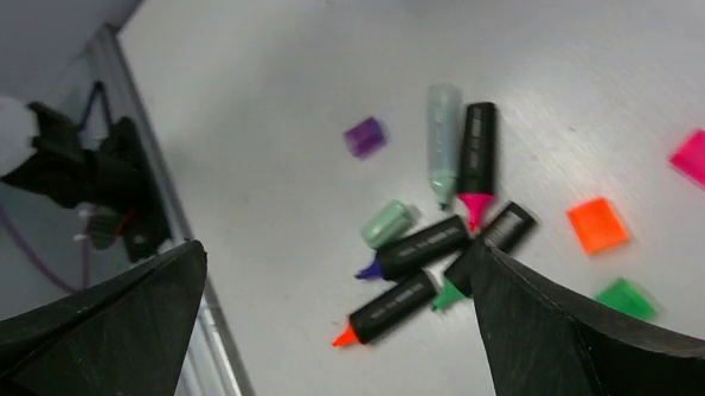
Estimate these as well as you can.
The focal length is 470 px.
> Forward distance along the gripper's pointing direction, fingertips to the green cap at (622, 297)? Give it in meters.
Approx. 0.055m.
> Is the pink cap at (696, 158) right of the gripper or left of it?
Right.
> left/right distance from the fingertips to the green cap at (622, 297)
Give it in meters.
Right: 0.172m.
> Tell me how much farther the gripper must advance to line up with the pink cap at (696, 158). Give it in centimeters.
Approx. 11.4cm.
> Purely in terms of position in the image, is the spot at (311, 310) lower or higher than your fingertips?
Lower.
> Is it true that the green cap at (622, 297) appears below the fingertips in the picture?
Yes.
